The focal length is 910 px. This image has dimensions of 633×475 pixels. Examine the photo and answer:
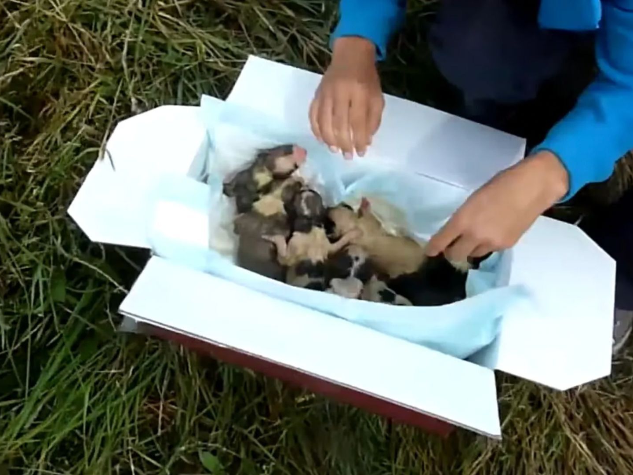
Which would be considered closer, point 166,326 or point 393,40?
point 166,326

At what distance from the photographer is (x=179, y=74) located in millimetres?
998

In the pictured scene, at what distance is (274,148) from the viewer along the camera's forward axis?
0.82 m

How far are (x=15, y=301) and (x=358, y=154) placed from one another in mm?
369

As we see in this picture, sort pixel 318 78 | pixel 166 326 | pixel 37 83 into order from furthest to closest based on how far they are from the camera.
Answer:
1. pixel 37 83
2. pixel 318 78
3. pixel 166 326

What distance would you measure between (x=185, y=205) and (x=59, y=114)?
0.28 metres

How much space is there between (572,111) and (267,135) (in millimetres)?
268

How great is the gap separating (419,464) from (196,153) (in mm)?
376

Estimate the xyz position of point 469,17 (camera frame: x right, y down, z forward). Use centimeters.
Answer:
(12, -17, 72)

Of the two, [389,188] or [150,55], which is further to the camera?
[150,55]

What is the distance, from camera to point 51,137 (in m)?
0.95

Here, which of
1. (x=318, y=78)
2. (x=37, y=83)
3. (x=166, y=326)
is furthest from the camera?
(x=37, y=83)

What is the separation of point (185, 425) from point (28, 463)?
0.49 feet

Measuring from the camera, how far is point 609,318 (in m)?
0.73

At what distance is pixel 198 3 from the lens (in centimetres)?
105

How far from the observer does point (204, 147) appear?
2.64 feet

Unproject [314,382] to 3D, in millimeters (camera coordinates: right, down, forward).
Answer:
(-1, 121, 761)

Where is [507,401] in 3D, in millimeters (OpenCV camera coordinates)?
(196, 169, 941)

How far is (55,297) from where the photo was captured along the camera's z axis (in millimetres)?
888

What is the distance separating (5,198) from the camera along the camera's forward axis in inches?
36.0

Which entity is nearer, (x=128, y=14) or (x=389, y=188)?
(x=389, y=188)

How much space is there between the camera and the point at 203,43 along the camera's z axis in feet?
3.30

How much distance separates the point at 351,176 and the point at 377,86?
9 cm
